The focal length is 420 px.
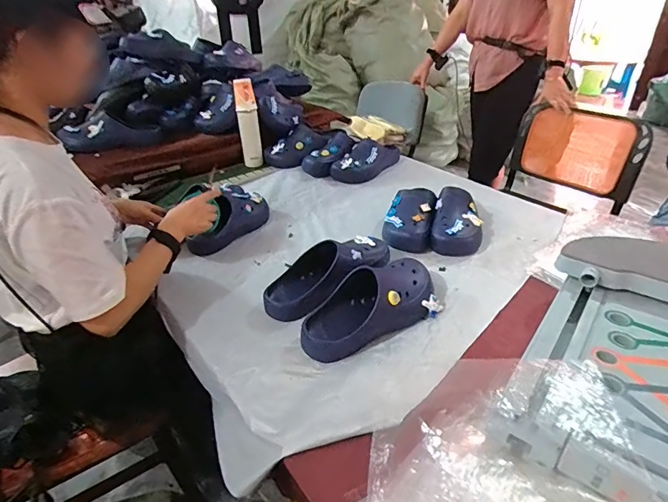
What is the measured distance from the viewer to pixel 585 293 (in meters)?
0.745

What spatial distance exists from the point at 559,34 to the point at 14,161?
192.1 cm

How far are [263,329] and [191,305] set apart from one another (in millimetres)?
167

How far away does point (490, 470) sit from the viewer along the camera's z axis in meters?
0.488

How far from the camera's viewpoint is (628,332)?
654mm

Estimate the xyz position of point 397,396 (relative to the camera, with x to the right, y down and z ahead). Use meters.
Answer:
(0.095, 0.219, 0.626)

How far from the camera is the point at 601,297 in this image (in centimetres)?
73.4

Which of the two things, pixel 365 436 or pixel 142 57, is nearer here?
pixel 365 436

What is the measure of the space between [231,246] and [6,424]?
0.574 metres

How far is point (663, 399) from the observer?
538mm

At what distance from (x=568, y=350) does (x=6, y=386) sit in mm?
1137

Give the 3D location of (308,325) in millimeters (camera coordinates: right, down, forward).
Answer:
(-45, 131, 733)

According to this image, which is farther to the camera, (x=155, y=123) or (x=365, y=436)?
(x=155, y=123)

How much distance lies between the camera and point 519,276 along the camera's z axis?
909 mm

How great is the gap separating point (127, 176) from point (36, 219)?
0.771 meters

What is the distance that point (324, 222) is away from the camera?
1.138 m

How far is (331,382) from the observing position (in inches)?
26.35

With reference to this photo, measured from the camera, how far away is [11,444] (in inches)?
31.99

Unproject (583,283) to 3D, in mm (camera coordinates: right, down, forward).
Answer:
(445, 58, 745)

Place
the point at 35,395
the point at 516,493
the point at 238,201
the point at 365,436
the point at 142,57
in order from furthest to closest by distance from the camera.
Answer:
the point at 142,57, the point at 238,201, the point at 35,395, the point at 365,436, the point at 516,493

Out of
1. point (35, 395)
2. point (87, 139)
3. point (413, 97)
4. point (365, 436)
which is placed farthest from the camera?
point (413, 97)

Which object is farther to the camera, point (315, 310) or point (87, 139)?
point (87, 139)

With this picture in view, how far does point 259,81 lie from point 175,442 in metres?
1.189
